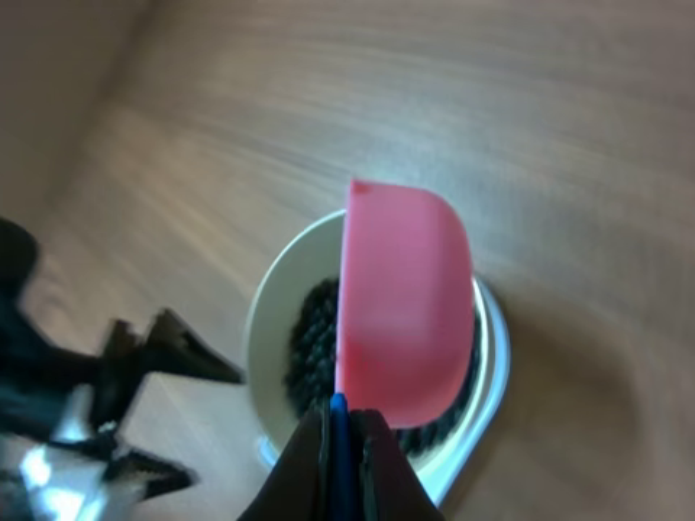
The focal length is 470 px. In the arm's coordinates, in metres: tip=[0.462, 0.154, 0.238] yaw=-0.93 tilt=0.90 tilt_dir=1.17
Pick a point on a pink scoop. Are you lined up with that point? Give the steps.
Pink scoop: at (406, 268)
Going straight down, the gripper lands at: (554, 419)
Offset right in the picture ≈ 0.003 m
Offset up in the picture ≈ 0.040 m
Picture right, in the arm's axes = (cos(yaw), sin(yaw)) = (cos(-0.93), sin(-0.93)) = (0.598, -0.802)
Picture up, in the arm's axes = (-sin(yaw), cos(yaw)) = (0.802, 0.598)
Move = offset right × picture right + offset up × picture up = 0.003 × (0.598, -0.802) + 0.040 × (0.802, 0.598) = (0.034, 0.022) m
New position = tip + move = (0.462, 0.154) + (0.034, 0.022) = (0.496, 0.176) m
Distance to move = √(0.034² + 0.022²) = 0.040 m
Lined up (within 0.02 m)? 0.040 ≥ 0.02, so no
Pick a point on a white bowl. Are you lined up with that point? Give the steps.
White bowl: at (307, 262)
Going straight down, the gripper lands at: (554, 419)
Offset right in the picture ≈ -0.139 m
Offset up in the picture ≈ 0.104 m
Picture right, in the arm's axes = (cos(yaw), sin(yaw)) = (cos(-0.93), sin(-0.93)) = (0.598, -0.802)
Picture up, in the arm's axes = (-sin(yaw), cos(yaw)) = (0.802, 0.598)
Move = offset right × picture right + offset up × picture up = -0.139 × (0.598, -0.802) + 0.104 × (0.802, 0.598) = (0.000, 0.174) m
New position = tip + move = (0.462, 0.154) + (0.000, 0.174) = (0.462, 0.328) m
Distance to move = √(0.000² + 0.174²) = 0.174 m
Lined up (within 0.02 m)? 0.174 ≥ 0.02, so no
